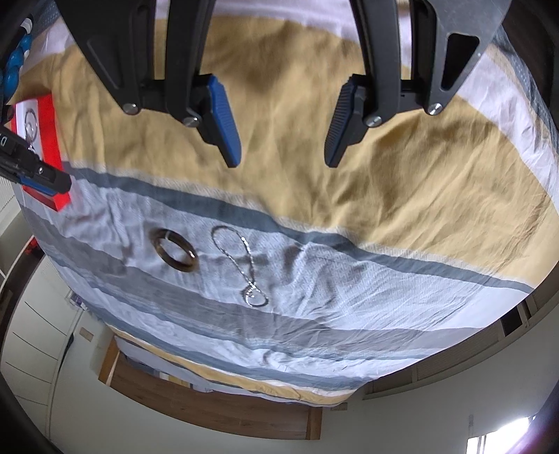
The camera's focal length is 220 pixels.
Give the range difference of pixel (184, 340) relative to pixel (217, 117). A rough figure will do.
About 533 millimeters.
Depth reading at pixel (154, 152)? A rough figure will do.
About 179 millimeters.
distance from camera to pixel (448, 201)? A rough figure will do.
About 170 millimeters.
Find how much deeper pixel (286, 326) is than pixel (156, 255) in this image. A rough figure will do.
About 83 millimeters.
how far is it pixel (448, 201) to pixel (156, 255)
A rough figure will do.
About 394 millimeters.
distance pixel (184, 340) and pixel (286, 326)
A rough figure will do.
About 475 millimeters.
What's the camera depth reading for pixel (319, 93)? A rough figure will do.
About 133 millimeters.
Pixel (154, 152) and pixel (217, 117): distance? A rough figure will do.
About 148 millimeters.
